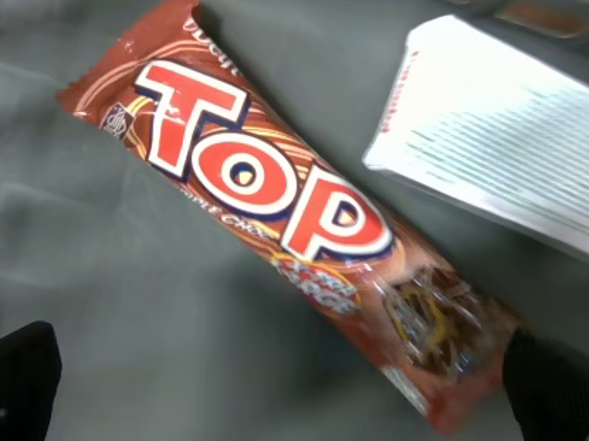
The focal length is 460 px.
Prompt: If the gripper slid straight sideways into the white packet @ (518, 142), which side of the white packet @ (518, 142), as the camera sees it, would take the hit, left or right?
Response: left

Prompt: Were the wrist camera rolled upside down about its lens axis, would the red snack wrapper show up to the right or left of the white packet @ (518, 142)?
Response: right

Prompt: The red snack wrapper would end up on which side, right or left, if the picture were turned through 360°?
Response: left

